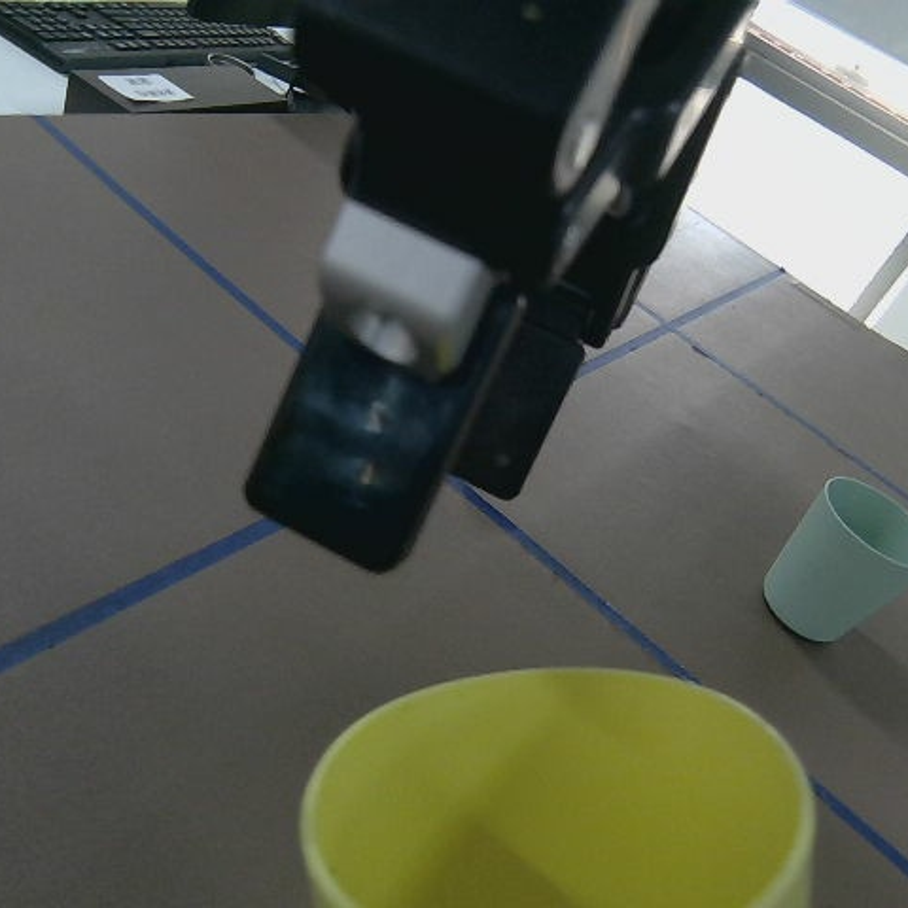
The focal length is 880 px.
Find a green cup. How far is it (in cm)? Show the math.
Pixel: (857, 549)
Edge pixels: (783, 622), (899, 505)
Apparent size = √((899 - 783)² + (622 - 505)²) = 165 px
Physical size ≈ 10.2 cm
Distance from the camera = focal length × physical size / apparent size = 880 × 10.2 / 165 = 54.4 cm
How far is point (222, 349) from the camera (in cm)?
53.2
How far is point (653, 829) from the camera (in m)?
0.16
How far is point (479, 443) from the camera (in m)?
0.18
